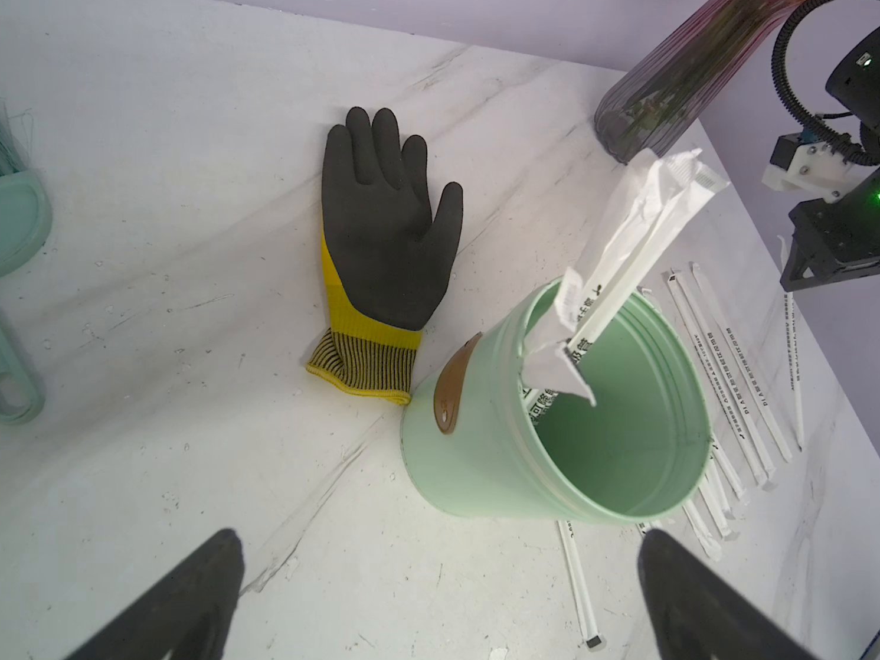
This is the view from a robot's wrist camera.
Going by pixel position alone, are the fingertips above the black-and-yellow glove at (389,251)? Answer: no
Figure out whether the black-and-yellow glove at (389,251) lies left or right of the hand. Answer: left
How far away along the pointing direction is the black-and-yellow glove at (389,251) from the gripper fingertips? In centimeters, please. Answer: 24.3 cm
